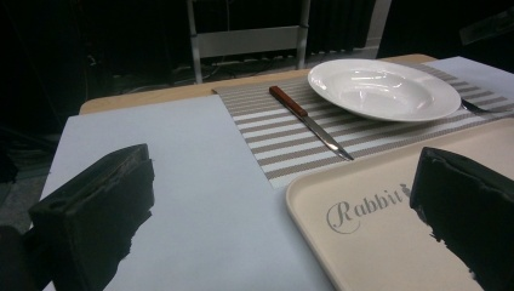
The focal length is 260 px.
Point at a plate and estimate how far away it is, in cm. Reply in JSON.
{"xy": [382, 90], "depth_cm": 43.9}
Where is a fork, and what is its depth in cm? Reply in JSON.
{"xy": [468, 106], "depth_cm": 41.4}
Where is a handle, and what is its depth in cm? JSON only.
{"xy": [279, 93], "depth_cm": 41.8}
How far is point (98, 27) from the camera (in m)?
1.618
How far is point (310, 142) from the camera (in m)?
0.330
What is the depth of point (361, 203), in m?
0.249
